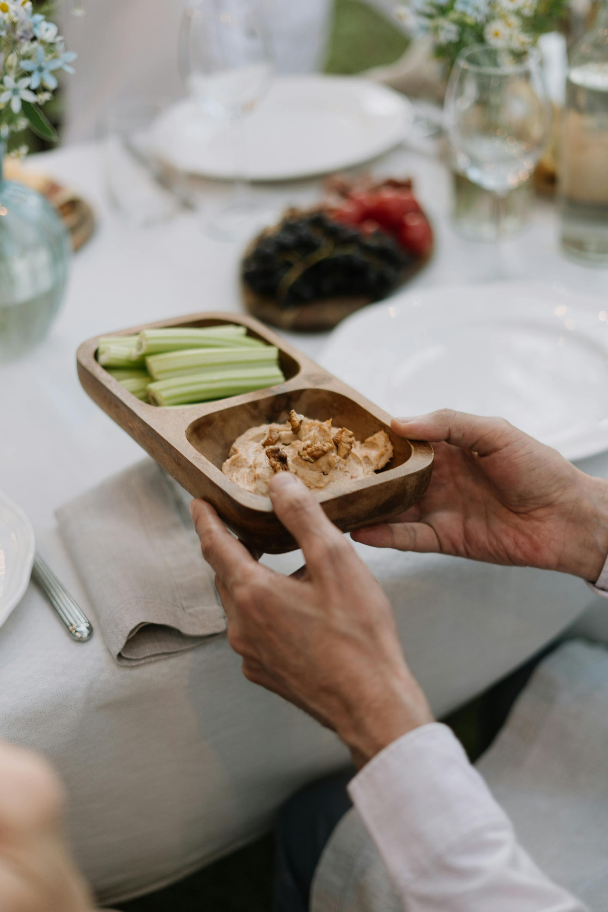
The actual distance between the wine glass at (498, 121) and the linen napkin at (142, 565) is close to 50 centimetres.
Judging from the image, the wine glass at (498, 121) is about 19 centimetres long.
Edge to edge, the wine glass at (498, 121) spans 9 centimetres.
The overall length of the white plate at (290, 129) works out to 29 centimetres.
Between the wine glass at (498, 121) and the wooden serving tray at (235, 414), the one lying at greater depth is the wine glass.
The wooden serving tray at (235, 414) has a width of 12 centimetres.
